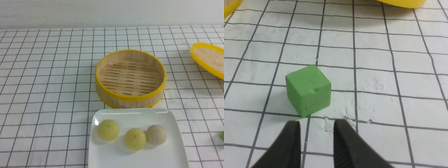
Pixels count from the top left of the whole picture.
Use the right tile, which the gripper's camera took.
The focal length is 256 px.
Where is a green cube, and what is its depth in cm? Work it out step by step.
Position in the image: (308, 90)
Opposite edges: (299, 69), (319, 110)
Size in the image = √((319 - 299)² + (110 - 69)²) = 46 px
True size ≈ 4.9 cm
Distance = focal length · true size / size in the image = 256 · 4.9 / 46 = 27.3 cm
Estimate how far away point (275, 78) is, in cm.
31.5
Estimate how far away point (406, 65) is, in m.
0.333
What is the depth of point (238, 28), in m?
0.394
